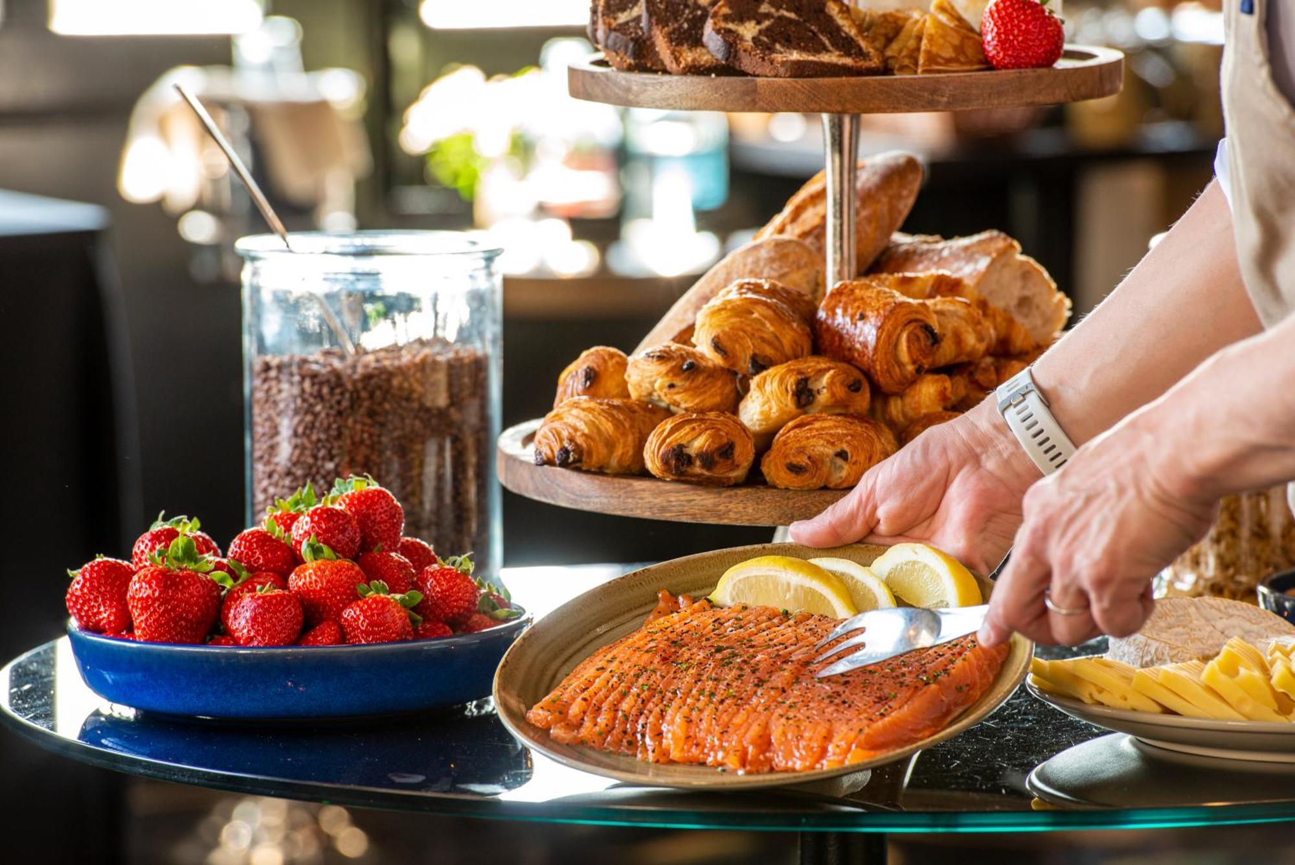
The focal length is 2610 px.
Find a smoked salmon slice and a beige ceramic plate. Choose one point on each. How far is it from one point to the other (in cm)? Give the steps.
Smoked salmon slice: at (755, 692), depth ≈ 129.1 cm
Beige ceramic plate: at (623, 618), depth ≈ 141.4 cm
Difference across the image ≈ 7.2 cm
Depth difference = 141.4 - 129.1 = 12.3 cm
Straight-line distance = √(difference across the image² + depth difference²) = √(7.2² + 12.3²) = 14.3 cm
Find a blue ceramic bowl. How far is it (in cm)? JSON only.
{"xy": [292, 676], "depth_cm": 135.0}
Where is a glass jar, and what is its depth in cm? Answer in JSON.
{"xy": [375, 374], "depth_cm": 164.8}
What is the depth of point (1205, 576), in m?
1.632
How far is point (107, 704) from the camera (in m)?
1.404
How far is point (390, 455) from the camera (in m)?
1.653
